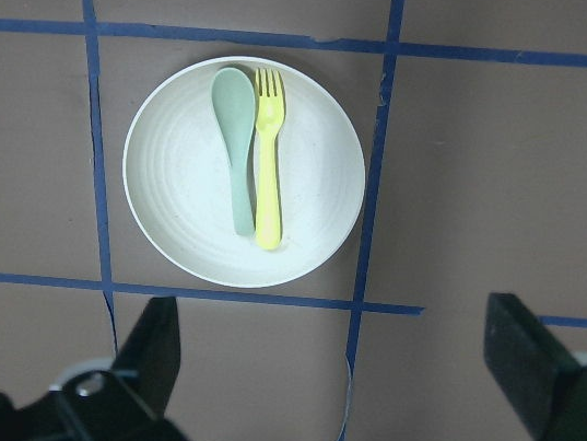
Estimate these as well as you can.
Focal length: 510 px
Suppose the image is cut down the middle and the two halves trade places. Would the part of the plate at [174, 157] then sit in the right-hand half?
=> Yes
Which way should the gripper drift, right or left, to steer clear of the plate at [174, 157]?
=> Right
